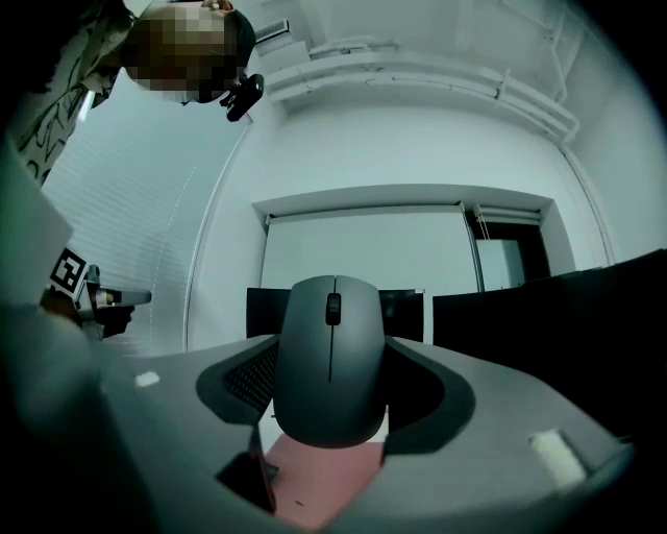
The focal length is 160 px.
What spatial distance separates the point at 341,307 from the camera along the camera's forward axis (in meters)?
0.099

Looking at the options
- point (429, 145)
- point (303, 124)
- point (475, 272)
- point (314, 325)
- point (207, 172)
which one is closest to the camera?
point (314, 325)

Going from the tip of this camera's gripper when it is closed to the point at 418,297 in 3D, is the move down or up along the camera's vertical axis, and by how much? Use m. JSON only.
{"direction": "down", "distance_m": 0.048}

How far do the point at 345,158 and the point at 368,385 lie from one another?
1072 millimetres

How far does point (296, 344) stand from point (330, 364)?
0.025 m

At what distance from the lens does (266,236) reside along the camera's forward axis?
109.4cm

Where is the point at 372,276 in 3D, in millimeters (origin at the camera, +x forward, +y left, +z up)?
(798, -202, -72)

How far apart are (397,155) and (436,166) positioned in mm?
234

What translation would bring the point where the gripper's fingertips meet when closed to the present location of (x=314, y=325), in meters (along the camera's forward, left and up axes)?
(-0.011, 0.005, 0.013)

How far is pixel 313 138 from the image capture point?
100.5 centimetres

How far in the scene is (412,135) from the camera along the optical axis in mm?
833

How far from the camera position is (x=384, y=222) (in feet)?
2.824

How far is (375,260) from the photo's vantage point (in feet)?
2.680

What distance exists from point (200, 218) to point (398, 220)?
103.1 centimetres

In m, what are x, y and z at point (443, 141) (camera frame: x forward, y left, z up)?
(0.771, -0.735, 0.813)

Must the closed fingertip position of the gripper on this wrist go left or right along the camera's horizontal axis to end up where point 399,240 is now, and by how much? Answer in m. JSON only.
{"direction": "right", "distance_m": 0.366}

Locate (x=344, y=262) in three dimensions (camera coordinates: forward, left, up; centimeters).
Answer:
(85.0, -5.9, 0.3)

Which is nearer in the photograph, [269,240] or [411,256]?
[411,256]

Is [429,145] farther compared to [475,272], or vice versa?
[429,145]

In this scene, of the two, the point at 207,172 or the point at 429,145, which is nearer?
the point at 207,172

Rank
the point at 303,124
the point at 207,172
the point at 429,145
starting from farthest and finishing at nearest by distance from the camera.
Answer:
the point at 303,124
the point at 429,145
the point at 207,172

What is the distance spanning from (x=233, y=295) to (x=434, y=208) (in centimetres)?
125.5

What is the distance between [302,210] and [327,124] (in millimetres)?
785

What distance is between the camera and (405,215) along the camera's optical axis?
84.4cm

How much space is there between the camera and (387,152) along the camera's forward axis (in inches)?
32.28

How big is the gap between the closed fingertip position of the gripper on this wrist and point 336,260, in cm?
76.1

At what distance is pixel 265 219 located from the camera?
3.493 feet
